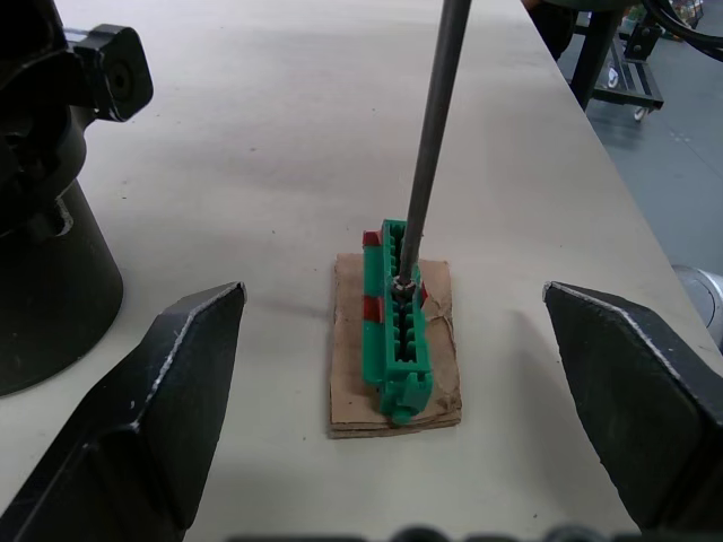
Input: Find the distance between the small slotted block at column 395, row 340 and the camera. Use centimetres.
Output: Around 8.6 cm.
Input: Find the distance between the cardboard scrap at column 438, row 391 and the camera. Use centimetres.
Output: Around 9.2 cm.
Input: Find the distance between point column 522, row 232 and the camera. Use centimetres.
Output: Around 13.0 cm.
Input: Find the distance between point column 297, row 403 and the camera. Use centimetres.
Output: Around 9.3 cm.
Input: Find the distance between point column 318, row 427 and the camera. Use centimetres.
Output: Around 8.9 cm.
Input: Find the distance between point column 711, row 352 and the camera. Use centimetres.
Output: Around 10.2 cm.
